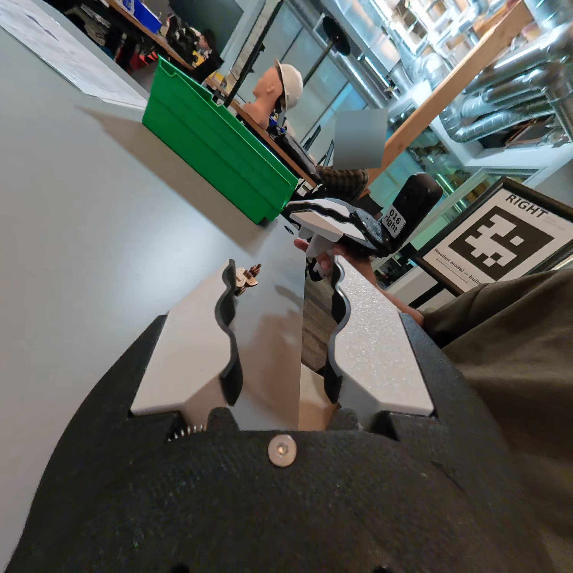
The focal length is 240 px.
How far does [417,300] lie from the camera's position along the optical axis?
2.429ft

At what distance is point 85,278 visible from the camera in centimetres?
16.1

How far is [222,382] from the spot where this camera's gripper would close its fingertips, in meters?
0.10

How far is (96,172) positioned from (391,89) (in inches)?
232.25

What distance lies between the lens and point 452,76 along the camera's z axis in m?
2.23

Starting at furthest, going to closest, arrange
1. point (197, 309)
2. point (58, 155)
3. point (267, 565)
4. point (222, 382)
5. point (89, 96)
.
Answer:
point (89, 96), point (58, 155), point (197, 309), point (222, 382), point (267, 565)

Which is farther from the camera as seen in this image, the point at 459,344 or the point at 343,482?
the point at 459,344

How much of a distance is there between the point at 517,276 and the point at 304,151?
1506 millimetres

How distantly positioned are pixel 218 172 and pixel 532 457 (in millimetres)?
534

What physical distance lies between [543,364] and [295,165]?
1.64m

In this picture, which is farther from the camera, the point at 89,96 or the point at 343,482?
the point at 89,96

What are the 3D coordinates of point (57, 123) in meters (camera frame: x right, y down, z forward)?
(-0.242, -0.172, 0.254)

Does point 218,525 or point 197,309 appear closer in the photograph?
point 218,525

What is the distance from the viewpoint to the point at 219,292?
0.10 meters

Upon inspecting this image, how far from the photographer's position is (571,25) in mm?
1545

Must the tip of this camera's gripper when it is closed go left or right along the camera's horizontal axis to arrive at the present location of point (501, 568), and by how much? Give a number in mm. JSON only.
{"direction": "right", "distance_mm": 33}

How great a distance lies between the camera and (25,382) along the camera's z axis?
0.11 metres

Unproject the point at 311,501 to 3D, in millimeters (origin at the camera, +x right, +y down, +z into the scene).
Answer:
(4, 39, 43)

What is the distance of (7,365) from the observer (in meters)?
0.11

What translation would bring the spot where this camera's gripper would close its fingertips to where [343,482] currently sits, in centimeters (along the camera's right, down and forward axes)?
(1.1, 5.2, -10.7)

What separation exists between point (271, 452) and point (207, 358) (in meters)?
0.04

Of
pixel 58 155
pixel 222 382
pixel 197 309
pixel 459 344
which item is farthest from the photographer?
pixel 459 344

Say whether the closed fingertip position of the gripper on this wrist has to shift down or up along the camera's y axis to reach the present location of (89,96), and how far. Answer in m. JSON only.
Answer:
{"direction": "up", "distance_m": 0.263}

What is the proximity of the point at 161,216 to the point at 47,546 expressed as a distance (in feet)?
0.92

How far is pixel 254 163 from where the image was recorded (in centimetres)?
42.0

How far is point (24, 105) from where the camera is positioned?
23.7 cm

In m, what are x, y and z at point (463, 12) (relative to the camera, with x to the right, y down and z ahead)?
(1.595, -2.464, 2.161)
